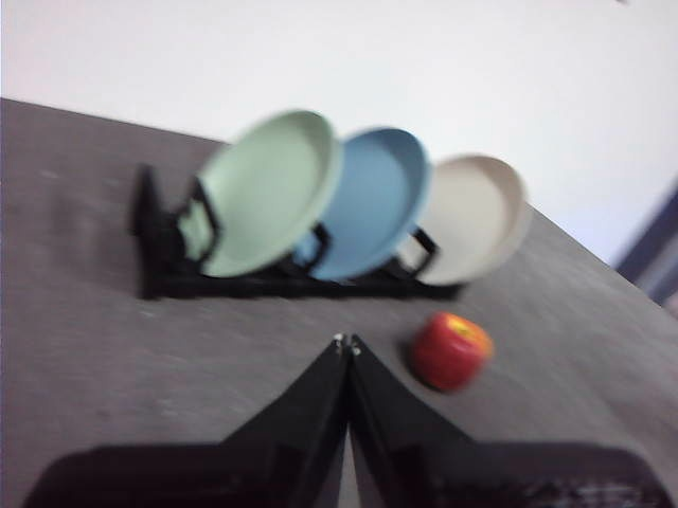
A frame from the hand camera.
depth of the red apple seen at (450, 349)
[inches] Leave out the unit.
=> 18.0
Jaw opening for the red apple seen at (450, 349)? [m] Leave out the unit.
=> 0.064
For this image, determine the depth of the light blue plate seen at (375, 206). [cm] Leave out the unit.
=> 53.9
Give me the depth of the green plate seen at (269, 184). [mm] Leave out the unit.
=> 510
